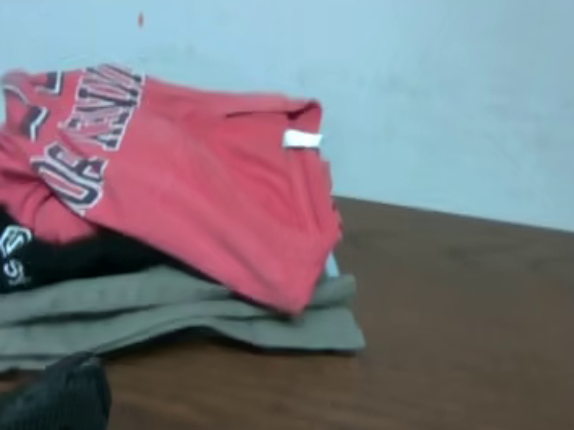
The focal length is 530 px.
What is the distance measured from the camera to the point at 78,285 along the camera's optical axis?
1.105 ft

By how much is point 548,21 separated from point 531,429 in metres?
0.406

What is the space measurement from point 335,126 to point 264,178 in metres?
0.244

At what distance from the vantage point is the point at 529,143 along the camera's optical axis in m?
0.579

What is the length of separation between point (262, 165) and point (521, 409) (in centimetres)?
25.4

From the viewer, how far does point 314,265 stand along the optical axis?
343 millimetres

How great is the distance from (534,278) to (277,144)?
1.065 feet

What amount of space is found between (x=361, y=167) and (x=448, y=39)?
6.83 inches

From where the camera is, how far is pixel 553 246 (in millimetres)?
596

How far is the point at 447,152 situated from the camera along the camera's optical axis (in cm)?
59.3

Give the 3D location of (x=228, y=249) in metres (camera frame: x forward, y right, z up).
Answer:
(0.341, -0.035, -0.021)

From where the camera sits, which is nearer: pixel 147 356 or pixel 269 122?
pixel 147 356

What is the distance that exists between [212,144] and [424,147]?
299 millimetres

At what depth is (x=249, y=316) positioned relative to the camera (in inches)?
14.26

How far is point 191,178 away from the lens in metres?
0.346

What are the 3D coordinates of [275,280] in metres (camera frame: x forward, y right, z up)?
(0.339, -0.006, -0.041)

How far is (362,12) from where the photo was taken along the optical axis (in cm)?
53.1

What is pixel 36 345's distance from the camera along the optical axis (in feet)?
1.083

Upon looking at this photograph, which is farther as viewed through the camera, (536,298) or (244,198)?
(536,298)

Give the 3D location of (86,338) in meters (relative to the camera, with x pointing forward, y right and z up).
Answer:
(0.337, -0.119, -0.074)

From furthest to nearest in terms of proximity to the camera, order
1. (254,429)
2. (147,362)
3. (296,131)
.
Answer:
(296,131) → (147,362) → (254,429)

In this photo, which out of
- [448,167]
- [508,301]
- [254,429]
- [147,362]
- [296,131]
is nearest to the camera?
[254,429]

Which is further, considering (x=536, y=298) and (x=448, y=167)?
(x=448, y=167)
